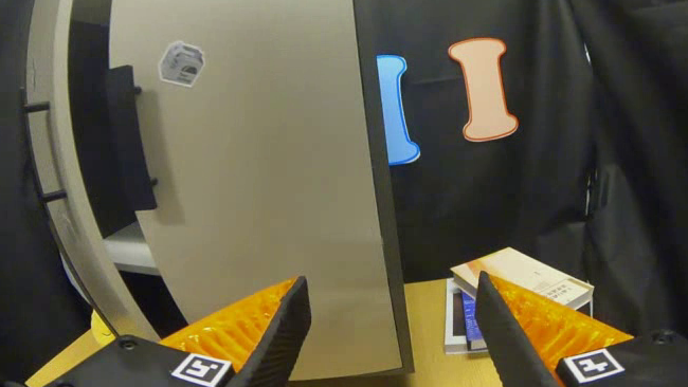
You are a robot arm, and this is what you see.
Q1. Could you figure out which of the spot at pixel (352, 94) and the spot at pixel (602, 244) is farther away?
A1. the spot at pixel (602, 244)

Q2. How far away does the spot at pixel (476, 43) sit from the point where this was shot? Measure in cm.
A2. 75.5 cm

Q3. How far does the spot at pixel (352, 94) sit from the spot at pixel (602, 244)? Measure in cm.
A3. 89.3 cm

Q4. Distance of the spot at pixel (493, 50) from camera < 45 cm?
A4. nope

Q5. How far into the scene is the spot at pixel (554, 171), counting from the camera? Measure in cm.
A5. 82.2 cm

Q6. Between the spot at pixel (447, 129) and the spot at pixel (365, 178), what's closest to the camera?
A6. the spot at pixel (365, 178)

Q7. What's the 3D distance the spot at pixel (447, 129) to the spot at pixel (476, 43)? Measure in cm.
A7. 28.2 cm

